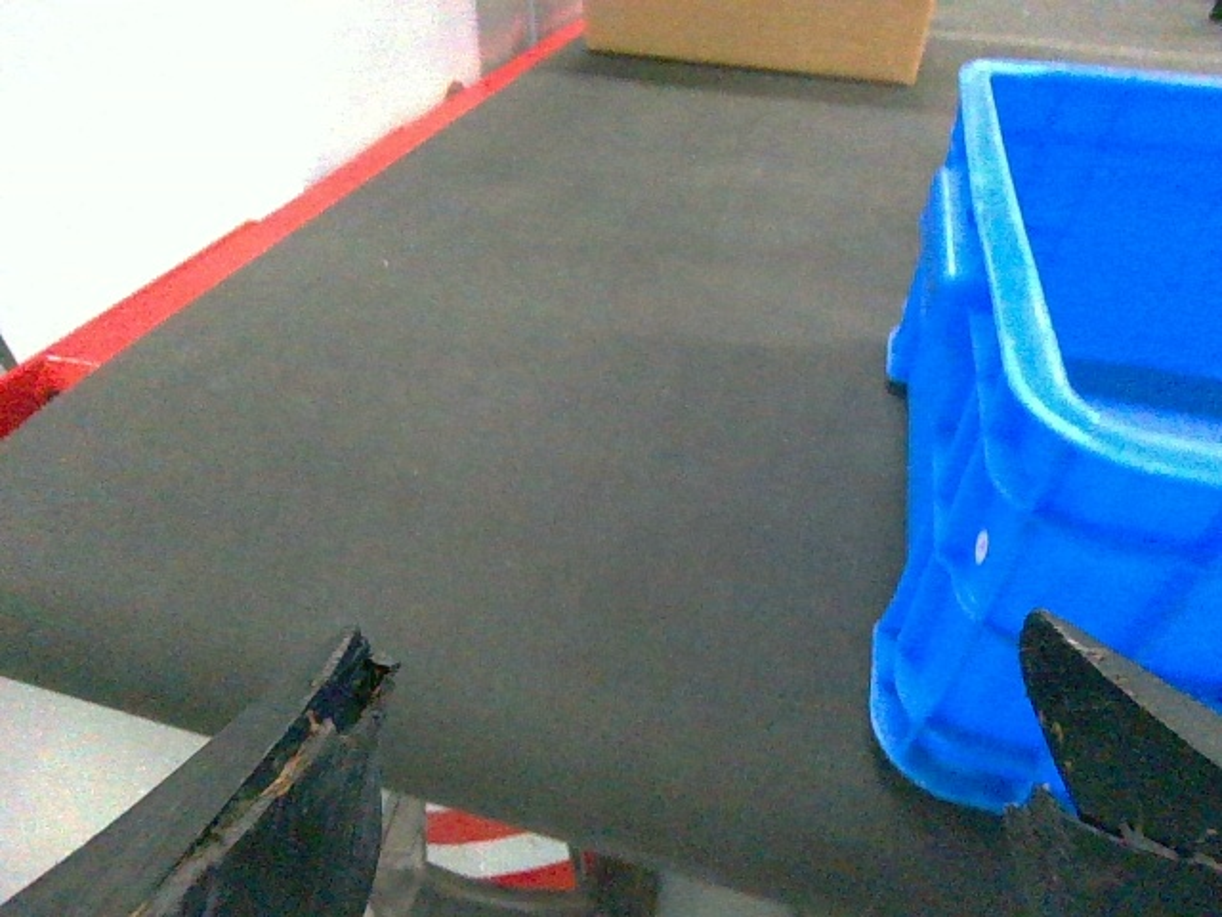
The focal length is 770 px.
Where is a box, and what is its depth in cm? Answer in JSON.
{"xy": [888, 39], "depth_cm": 97.5}
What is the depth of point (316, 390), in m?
0.472
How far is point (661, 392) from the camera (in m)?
0.470
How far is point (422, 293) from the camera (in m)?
0.564
